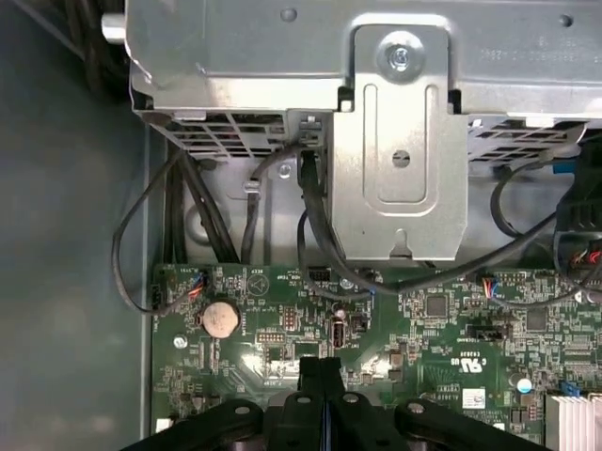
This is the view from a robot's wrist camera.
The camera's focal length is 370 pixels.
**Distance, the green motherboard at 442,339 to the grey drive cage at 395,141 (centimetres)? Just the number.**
13.3

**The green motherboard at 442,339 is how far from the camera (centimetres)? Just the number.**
21.3

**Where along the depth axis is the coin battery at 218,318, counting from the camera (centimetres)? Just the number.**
20.6

